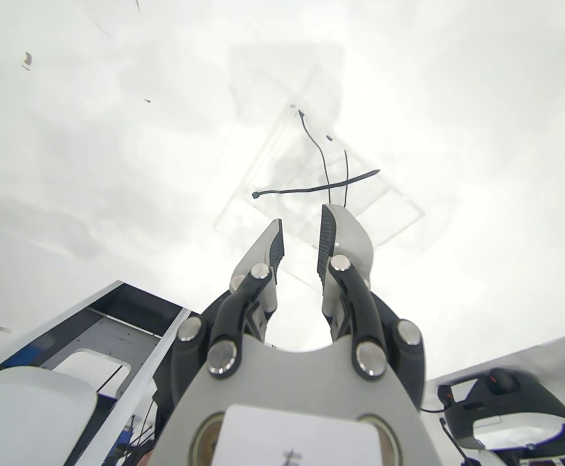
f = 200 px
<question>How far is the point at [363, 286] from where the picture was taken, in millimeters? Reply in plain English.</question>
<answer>From where the picture was taken, the point at [363, 286] is about 78 mm away.</answer>
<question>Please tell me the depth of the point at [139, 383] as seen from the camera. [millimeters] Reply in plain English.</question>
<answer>The depth of the point at [139, 383] is 395 mm.</answer>
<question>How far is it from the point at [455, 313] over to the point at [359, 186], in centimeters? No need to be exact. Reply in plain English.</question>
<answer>Between the point at [455, 313] and the point at [359, 186], the distance is 18 cm.</answer>
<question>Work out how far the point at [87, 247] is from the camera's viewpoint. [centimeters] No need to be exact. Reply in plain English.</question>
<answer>Looking through the camera, the point at [87, 247] is about 22 cm away.</answer>
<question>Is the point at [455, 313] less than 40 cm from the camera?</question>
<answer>Yes</answer>
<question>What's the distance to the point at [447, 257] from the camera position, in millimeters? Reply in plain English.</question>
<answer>Measured from the camera, the point at [447, 257] is 171 mm away.</answer>
